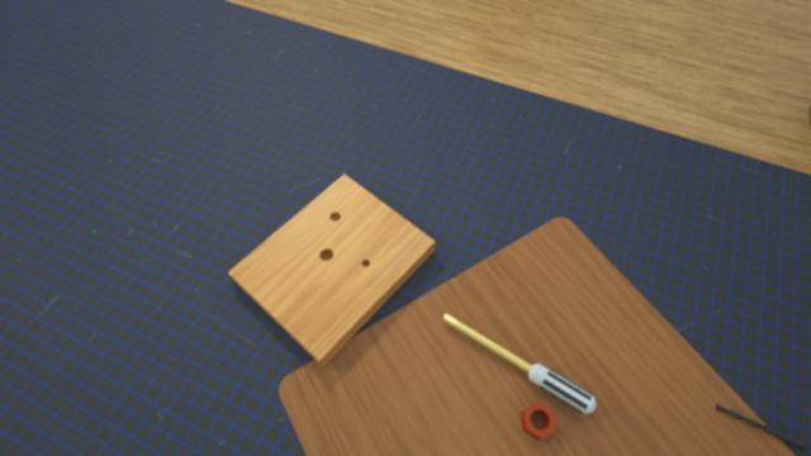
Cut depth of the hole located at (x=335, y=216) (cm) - 0.6cm
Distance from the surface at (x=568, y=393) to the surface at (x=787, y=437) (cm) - 14.0cm
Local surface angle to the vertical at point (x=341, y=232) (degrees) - 90 deg
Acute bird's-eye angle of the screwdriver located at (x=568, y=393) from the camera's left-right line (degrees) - 33 deg
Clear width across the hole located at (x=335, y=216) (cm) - 0.9cm
